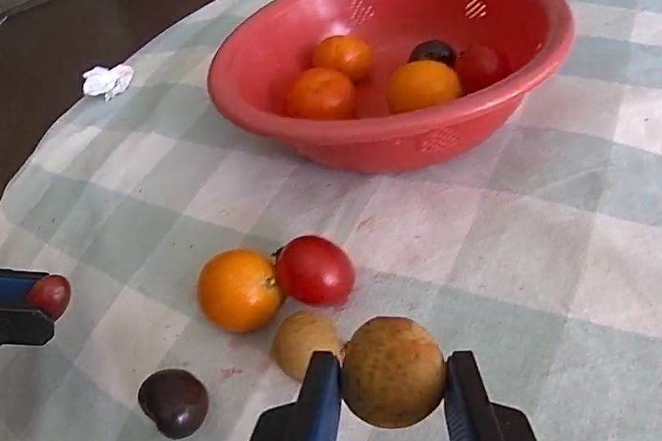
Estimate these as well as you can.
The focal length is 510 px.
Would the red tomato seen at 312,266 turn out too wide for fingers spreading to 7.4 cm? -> No.
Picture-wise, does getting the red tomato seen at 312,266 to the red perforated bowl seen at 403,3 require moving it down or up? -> up
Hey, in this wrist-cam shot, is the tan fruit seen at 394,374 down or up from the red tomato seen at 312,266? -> down
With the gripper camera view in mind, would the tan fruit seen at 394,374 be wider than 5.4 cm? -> No.
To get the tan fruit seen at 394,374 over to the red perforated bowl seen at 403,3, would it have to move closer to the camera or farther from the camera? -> farther
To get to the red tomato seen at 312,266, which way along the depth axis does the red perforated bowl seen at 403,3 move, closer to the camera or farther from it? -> closer
